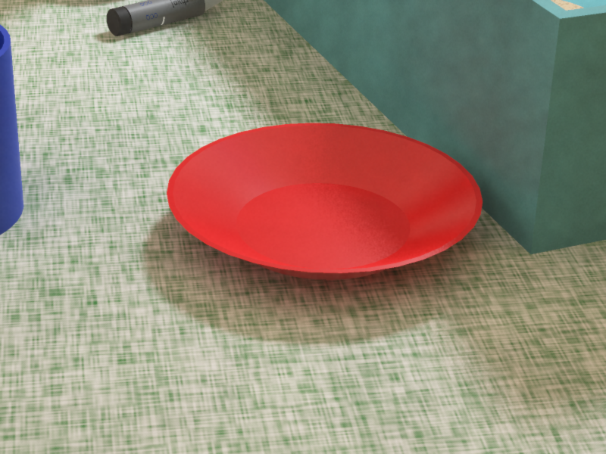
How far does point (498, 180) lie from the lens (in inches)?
27.63

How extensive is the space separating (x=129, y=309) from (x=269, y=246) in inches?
3.14

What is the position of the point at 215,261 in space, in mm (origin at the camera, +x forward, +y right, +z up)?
(670, -41, -16)

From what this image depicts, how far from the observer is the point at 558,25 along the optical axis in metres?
0.626

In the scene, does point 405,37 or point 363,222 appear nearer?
point 363,222

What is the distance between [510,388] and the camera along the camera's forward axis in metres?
0.589

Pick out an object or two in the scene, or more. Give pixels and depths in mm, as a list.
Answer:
- plate (324, 199): 717 mm

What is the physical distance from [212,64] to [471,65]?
0.707ft

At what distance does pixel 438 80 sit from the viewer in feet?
2.440

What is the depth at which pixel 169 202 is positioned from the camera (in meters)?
0.672

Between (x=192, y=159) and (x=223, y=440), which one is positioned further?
(x=192, y=159)

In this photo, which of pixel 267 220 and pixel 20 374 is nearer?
pixel 20 374

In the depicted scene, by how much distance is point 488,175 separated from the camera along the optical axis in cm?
71.0

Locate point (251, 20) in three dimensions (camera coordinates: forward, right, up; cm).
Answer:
(93.7, -3.4, 13.6)

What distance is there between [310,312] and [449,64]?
16.9 centimetres

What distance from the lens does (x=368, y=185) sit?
28.69 inches

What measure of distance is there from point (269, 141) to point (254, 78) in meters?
0.124

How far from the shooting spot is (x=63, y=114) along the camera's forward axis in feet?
2.639
